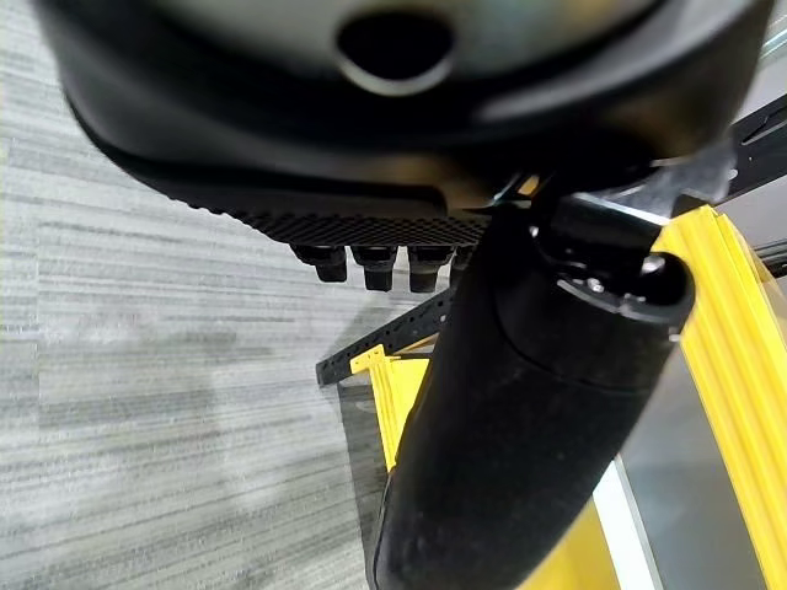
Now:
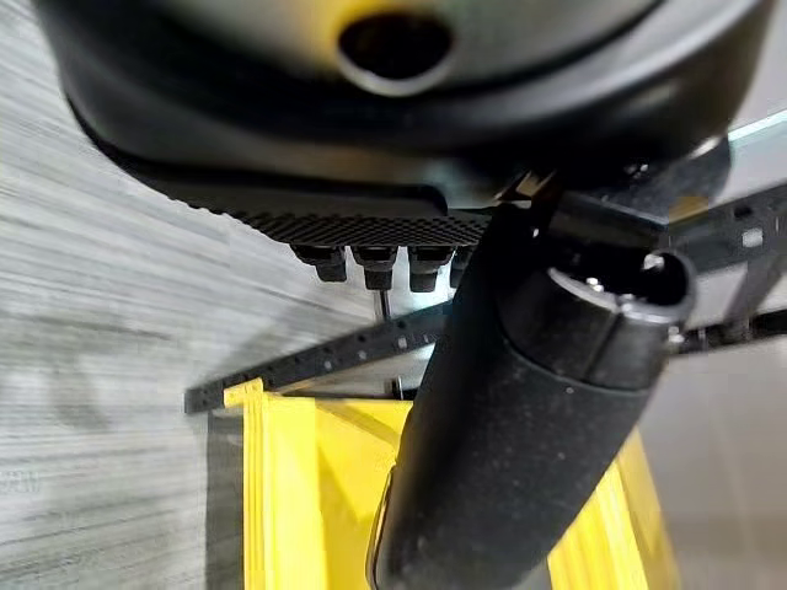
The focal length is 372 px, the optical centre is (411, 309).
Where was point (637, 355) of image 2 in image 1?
on the gripper
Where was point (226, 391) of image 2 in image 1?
[352, 360]
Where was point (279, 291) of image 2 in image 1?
hidden
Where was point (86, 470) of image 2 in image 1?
[254, 439]
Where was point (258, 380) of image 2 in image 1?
[379, 346]
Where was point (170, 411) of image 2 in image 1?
[307, 384]
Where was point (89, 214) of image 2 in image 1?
[212, 223]
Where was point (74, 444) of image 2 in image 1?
[241, 418]
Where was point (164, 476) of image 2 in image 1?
[313, 440]
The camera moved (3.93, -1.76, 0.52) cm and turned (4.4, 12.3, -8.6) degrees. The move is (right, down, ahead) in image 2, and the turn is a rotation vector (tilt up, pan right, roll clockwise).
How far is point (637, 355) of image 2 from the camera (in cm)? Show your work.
Match in image 1: it moves with the camera, so can't triangulate
Estimated depth ≈ 6.8 cm
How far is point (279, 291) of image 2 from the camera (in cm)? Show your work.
Match in image 1: hidden, so can't triangulate
Estimated depth ≈ 83.5 cm
